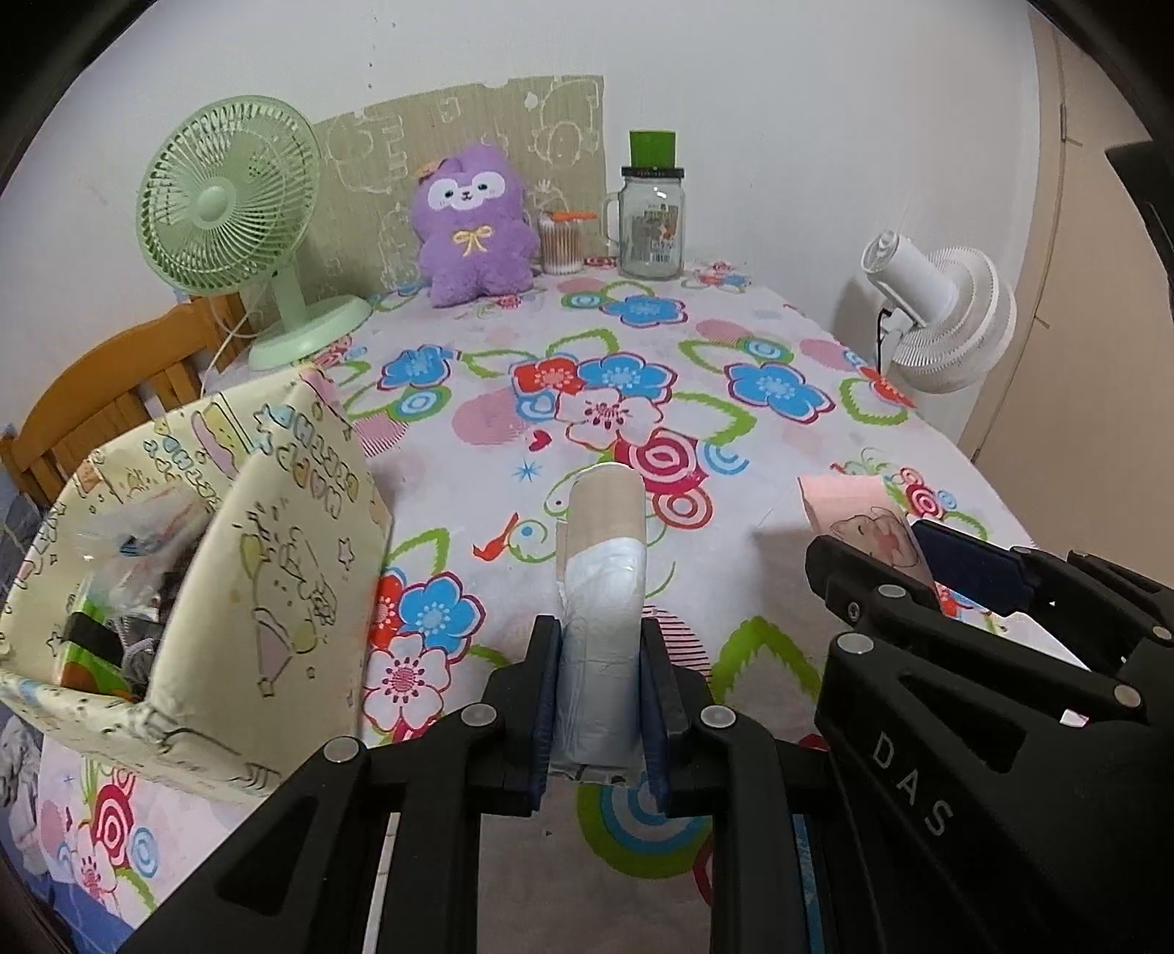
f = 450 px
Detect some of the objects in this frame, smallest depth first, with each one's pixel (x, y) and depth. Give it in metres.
- purple plush toy: [467, 216], 0.405 m
- glass mason jar: [651, 202], 0.413 m
- cotton swab container: [561, 238], 0.475 m

